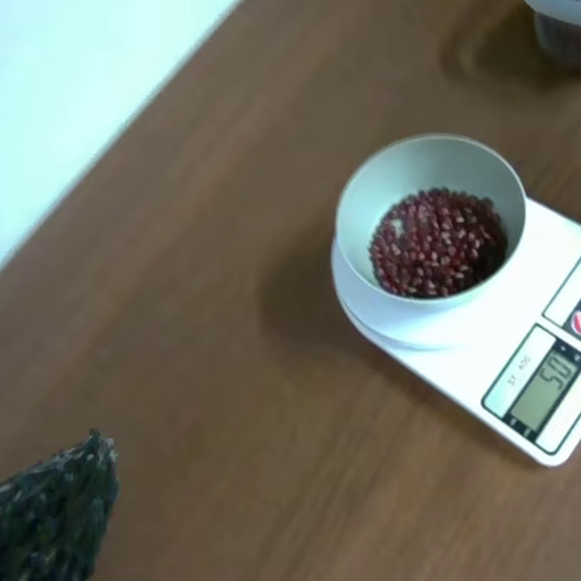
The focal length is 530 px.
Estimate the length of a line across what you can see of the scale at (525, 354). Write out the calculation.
Actual size ≈ 15.4 cm
Edges: (430, 383), (547, 207)
Size in pixels = sqrt((547 - 430)^2 + (383 - 207)^2) = 211 px
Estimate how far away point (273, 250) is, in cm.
45.3
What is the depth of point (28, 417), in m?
0.443
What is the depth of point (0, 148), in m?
0.471
